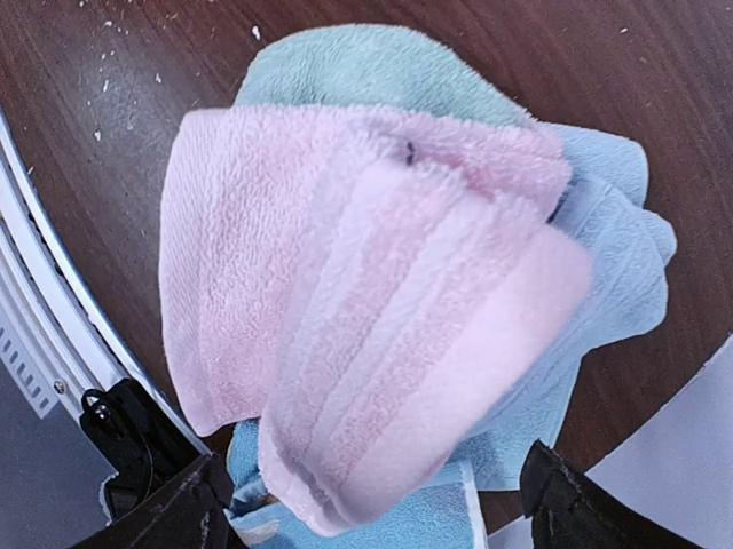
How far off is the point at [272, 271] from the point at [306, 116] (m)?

0.047 m.

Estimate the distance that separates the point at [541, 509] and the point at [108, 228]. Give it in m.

0.252 m.

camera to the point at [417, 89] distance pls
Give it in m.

0.118 m.

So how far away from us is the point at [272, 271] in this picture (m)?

0.114 m.

